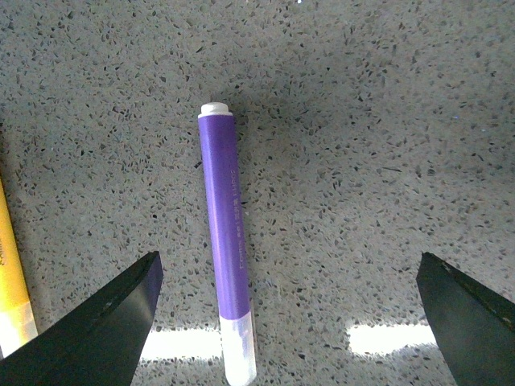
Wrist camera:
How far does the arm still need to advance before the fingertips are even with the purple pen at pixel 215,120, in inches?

The purple pen at pixel 215,120: 2.3 in.

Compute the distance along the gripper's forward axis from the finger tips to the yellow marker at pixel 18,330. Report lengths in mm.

Approx. 29 mm.

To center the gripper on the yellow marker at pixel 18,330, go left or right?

Left for the yellow marker at pixel 18,330.

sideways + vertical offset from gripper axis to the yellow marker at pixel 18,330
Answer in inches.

It's 5.1 in to the left and 2.7 in down.

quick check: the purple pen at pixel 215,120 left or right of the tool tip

Confirmed: left.

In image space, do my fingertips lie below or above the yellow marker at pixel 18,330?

In the image, the fingertips are above the yellow marker at pixel 18,330.

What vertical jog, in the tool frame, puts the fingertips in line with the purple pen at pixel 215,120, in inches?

The up/down offset of the purple pen at pixel 215,120 from the tool axis, in gripper coordinates, is 1.2 in up.

